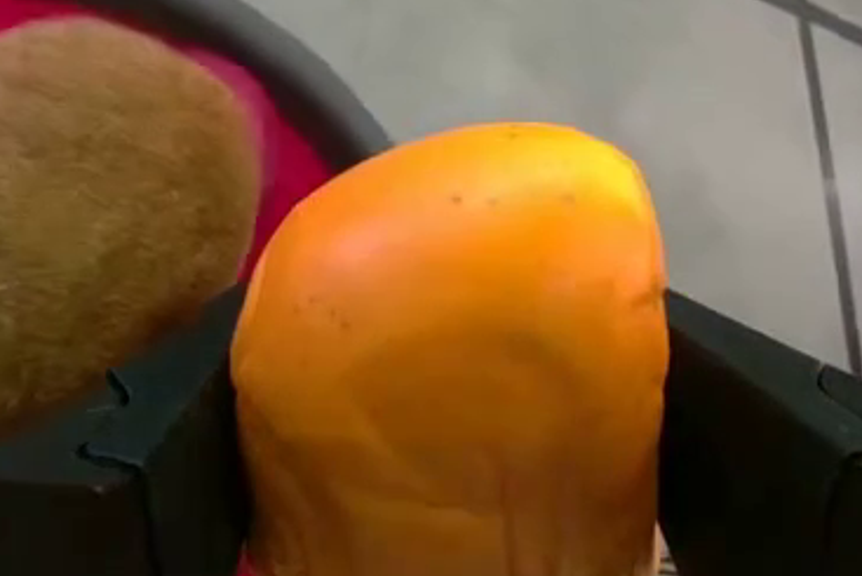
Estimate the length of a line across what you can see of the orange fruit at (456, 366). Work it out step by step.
Real span ≈ 4.6 cm
Endpoints: (231, 366), (665, 366)
Span in pixels = 665 − 231 = 434 px
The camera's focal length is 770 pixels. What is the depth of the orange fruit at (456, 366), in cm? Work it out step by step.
Distance from the camera = focal length × real span ÷ span in pixels = 770 × 4.6 ÷ 434 = 8.2 cm
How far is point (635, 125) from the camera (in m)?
1.901
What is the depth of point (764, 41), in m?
2.291
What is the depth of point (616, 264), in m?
0.077
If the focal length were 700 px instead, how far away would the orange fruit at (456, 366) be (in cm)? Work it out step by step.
Distance from the camera = focal length × real span ÷ span in pixels = 700 × 4.6 ÷ 434 = 7.4 cm
